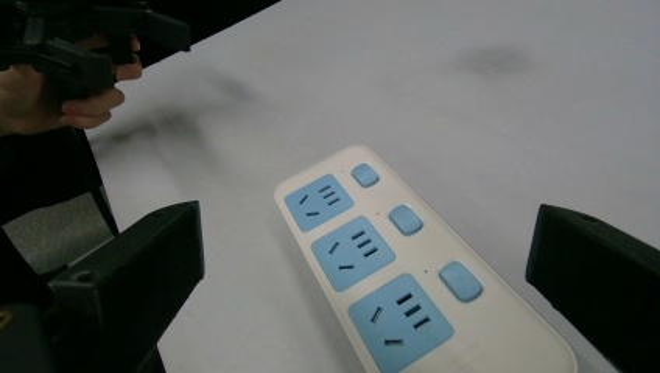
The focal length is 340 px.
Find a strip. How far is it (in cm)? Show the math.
Pixel: (397, 263)
Edge pixels: (356, 351), (463, 243)
Span in the image = sqrt((463 - 356)^2 + (351 - 243)^2) = 152 px
True span ≈ 7.0 cm
Depth = focal length * true span / span in the image = 340 * 7.0 / 152 = 15.7 cm
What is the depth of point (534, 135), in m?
0.23
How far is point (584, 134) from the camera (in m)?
0.22
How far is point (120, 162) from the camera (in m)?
0.35
